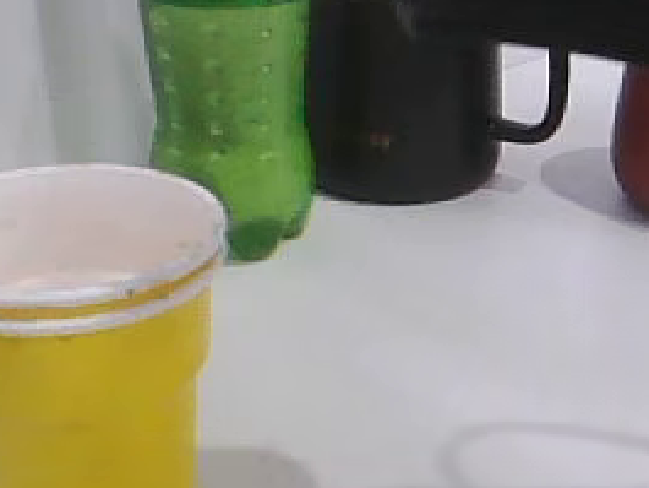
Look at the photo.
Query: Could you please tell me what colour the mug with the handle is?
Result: The mug with the handle is black.
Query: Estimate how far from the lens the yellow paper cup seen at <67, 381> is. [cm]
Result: 24 centimetres
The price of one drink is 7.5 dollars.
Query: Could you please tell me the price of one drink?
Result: 7.5 dollars
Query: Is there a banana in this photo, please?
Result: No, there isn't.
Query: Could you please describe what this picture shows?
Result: The picture shows a yellow cup with a white interior, a translucent green bottle-like container, a black mug and part of a reddish object on a white surface.
